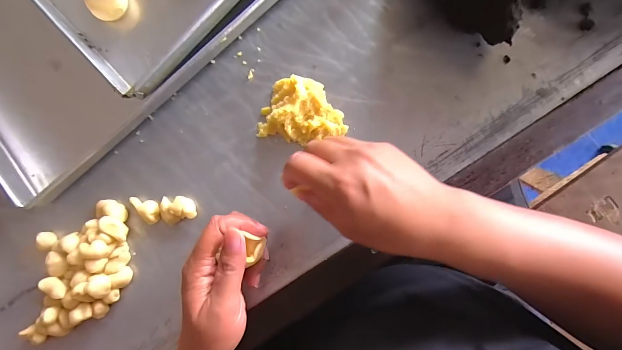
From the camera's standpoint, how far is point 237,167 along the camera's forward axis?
0.34 m

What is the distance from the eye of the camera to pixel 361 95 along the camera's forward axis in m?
0.33

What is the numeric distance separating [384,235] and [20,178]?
0.41 m

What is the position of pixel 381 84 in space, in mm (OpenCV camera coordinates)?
(78, -101, 333)

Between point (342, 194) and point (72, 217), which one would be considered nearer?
point (342, 194)

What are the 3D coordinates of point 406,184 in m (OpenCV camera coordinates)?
(0.073, 0.008, 0.230)

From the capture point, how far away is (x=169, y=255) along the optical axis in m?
0.34

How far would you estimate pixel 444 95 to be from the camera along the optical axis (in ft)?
1.06

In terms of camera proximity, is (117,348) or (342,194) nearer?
(342,194)

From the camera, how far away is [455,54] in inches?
12.75

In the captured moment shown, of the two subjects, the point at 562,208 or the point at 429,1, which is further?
the point at 562,208

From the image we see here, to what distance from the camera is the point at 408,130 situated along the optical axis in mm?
325

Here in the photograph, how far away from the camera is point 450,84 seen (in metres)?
0.32

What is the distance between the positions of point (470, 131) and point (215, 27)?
0.945 feet

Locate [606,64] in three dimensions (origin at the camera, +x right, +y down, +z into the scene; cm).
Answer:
(29.9, -11.1, 30.2)

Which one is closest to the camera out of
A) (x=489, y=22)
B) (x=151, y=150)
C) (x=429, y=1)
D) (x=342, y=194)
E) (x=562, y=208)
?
(x=342, y=194)

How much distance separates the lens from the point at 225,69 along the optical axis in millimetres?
349

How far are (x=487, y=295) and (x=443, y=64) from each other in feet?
0.80

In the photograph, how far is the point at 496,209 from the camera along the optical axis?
238 millimetres

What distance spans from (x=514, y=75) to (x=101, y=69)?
42.7cm

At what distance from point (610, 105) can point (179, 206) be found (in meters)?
0.46

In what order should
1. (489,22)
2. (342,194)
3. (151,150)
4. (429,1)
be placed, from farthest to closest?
(151,150) > (429,1) > (489,22) > (342,194)

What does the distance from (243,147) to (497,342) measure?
297 mm
